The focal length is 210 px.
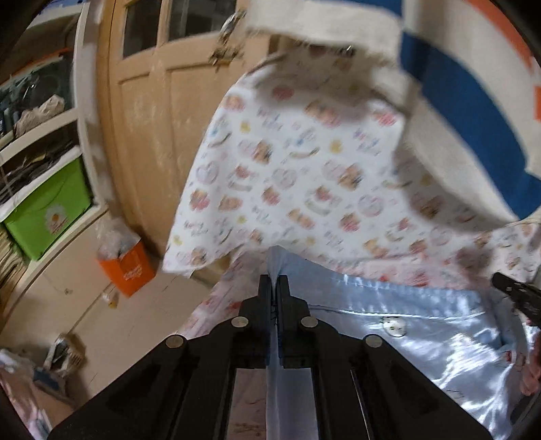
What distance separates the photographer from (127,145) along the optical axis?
0.672 metres

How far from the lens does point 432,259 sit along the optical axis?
21.5cm

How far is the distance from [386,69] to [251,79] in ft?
0.612

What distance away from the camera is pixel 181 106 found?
1.644 ft

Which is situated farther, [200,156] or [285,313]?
[200,156]

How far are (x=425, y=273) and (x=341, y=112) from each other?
22.1 centimetres

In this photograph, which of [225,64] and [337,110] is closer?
[337,110]

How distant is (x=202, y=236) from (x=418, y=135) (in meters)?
0.324

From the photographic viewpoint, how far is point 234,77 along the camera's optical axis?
0.404 meters

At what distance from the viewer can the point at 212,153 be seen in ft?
0.920

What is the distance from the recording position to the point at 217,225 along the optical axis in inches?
13.24

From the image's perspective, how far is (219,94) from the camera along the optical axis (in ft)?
1.461

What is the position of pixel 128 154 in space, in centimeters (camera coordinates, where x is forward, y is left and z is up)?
(69.5, 58.8, 27.8)

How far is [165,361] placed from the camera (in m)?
0.050

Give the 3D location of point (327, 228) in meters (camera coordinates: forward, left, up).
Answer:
(0.320, -0.088, -0.013)

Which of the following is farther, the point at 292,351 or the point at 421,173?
the point at 421,173

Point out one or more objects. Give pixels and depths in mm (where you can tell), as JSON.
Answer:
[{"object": "wooden door", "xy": [152, 118], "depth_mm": 557}, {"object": "orange bag", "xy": [126, 268], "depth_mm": 742}, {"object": "bear-print sheet", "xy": [288, 169], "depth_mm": 290}, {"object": "green box", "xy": [46, 210]}]

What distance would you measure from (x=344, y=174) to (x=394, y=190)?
7.1 centimetres
